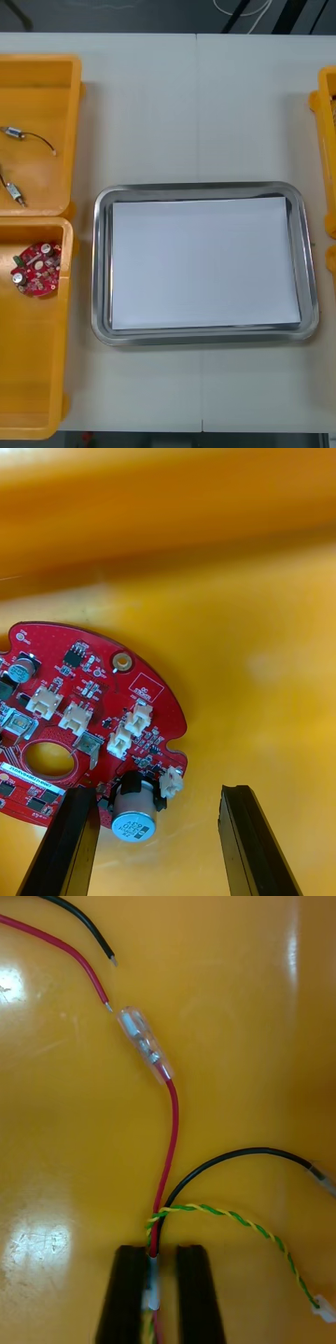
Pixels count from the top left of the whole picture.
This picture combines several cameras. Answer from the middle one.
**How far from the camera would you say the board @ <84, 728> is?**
I'd say 9.3 cm.

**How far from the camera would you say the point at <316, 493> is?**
I'd say 9.2 cm.

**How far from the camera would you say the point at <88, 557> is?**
I'd say 9.0 cm.

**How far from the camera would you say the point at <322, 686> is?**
I'd say 11.4 cm.

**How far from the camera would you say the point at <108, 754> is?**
I'd say 10.4 cm.

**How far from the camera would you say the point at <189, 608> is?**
I'd say 9.9 cm.

